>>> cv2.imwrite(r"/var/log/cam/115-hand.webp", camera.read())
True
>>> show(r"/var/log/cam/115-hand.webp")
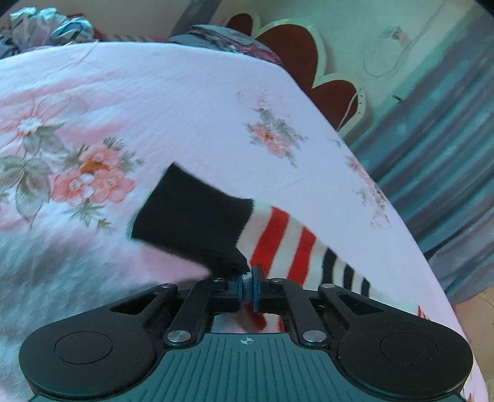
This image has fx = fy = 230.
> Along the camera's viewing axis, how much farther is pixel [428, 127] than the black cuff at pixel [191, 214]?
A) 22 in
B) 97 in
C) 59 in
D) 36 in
D)
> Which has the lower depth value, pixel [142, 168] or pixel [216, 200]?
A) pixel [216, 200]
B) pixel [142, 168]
B)
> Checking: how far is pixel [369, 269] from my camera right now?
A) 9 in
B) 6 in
A)
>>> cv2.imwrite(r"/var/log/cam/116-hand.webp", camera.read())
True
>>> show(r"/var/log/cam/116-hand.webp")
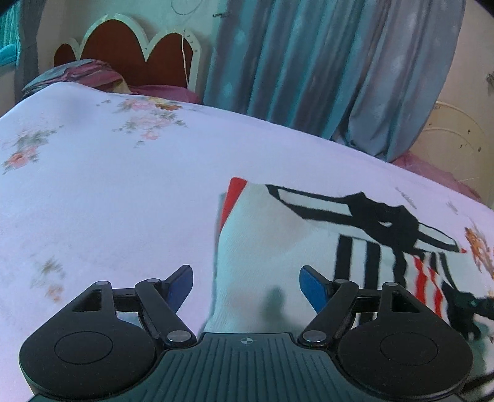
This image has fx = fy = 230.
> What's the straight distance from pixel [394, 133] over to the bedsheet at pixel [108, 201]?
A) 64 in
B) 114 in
A)
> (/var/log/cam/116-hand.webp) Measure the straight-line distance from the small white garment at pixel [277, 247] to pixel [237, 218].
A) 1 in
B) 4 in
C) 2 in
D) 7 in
C)
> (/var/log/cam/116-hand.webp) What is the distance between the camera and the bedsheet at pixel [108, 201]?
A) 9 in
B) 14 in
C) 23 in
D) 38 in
A)
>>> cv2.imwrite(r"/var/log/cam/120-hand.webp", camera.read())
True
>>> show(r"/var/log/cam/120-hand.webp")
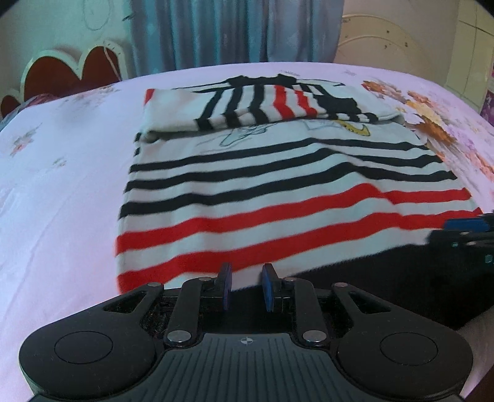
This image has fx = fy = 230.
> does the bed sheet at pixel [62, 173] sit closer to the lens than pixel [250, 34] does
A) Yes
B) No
A)
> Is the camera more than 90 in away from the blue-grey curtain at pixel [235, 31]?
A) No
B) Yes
A)
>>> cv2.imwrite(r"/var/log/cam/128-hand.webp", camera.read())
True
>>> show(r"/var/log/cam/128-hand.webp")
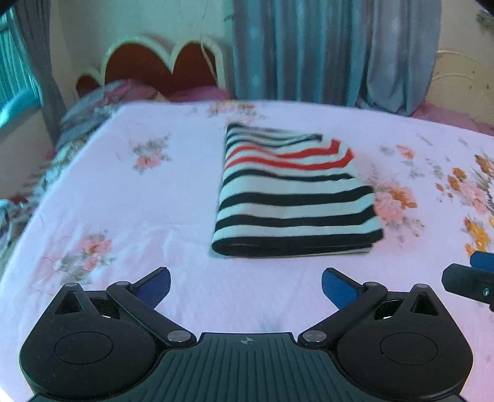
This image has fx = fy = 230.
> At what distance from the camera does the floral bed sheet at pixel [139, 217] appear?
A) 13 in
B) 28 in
A)
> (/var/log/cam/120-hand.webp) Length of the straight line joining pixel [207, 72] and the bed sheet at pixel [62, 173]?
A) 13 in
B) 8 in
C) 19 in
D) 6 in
C)
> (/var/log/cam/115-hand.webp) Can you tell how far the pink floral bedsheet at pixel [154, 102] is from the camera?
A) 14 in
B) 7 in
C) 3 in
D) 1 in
B)
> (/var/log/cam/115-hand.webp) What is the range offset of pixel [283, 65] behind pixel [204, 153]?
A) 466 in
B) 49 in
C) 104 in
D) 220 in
B)
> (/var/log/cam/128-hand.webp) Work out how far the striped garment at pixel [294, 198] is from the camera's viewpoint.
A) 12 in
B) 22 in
A)
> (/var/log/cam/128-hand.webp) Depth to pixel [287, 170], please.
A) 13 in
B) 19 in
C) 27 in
A)
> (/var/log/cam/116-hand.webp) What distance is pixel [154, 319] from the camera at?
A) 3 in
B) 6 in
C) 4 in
A)
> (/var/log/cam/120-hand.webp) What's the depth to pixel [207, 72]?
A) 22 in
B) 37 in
A)
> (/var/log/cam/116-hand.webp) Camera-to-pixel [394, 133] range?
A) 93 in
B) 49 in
B)
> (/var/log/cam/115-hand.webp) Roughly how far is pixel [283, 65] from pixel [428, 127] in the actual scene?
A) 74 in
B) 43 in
B)
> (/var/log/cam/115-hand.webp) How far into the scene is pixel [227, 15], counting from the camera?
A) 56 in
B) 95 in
A)
